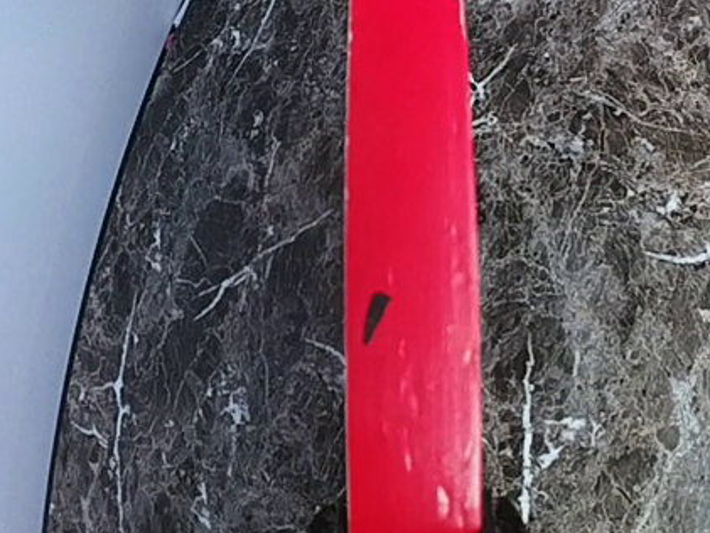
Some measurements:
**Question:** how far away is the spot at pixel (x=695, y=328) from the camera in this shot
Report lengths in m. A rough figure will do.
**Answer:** About 0.33 m.

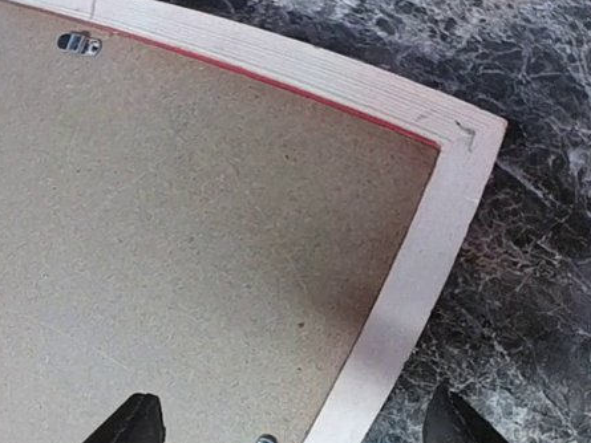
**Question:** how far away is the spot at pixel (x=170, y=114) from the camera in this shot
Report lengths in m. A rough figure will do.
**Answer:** About 0.16 m.

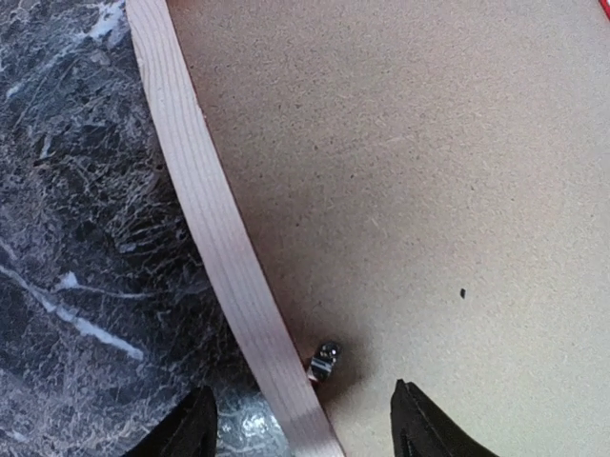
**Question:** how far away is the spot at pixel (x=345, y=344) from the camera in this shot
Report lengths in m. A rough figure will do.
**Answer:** About 0.11 m.

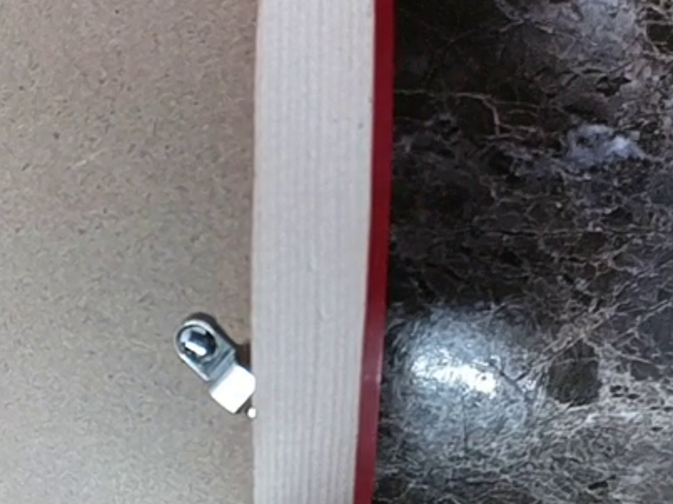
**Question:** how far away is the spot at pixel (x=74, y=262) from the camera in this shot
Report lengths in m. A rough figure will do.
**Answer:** About 0.13 m.

